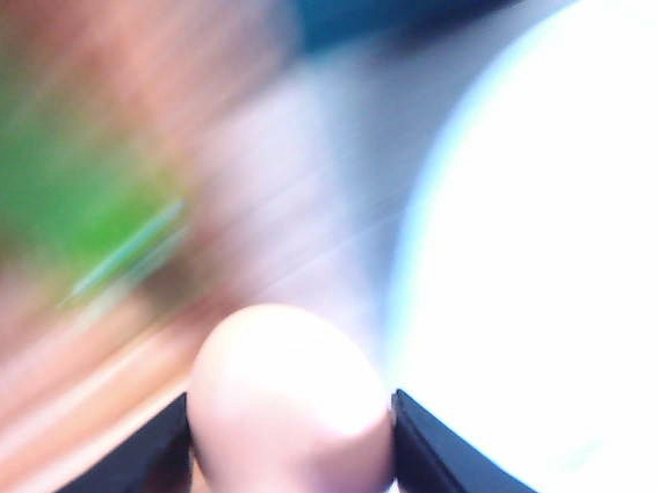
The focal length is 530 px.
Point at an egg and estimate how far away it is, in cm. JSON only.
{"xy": [293, 422], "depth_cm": 9.1}
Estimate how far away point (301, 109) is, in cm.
22.6
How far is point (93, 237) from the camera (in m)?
0.187
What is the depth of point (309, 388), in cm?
9.3
